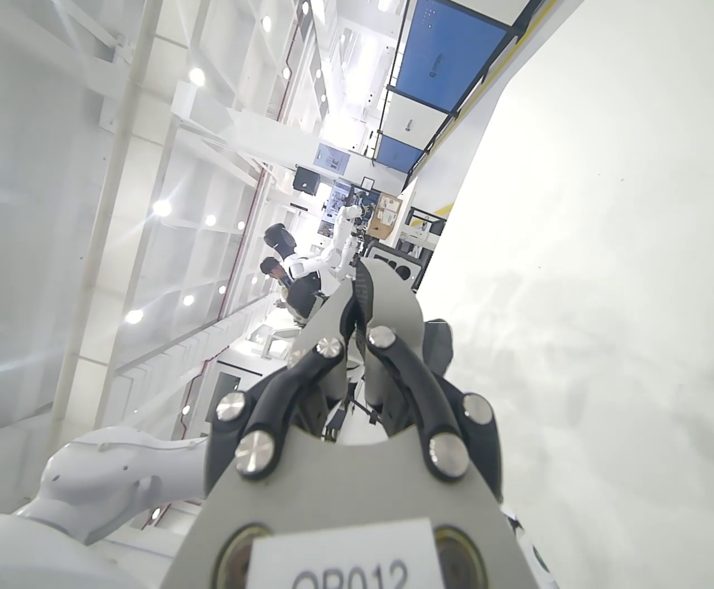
Query: Point (115, 261) or point (583, 203), which one's closer?
[a] point (115, 261)
[b] point (583, 203)
Result: b
Query: Tell me: point (575, 157) or point (275, 82), which is nearer the camera?
[a] point (275, 82)
[b] point (575, 157)
Result: b
Query: camera distance: point (248, 329) less than point (96, 317)?
[a] Yes
[b] No
Result: b
Query: Depth reading at point (323, 98)?
[a] 1053 cm
[b] 485 cm
Result: b
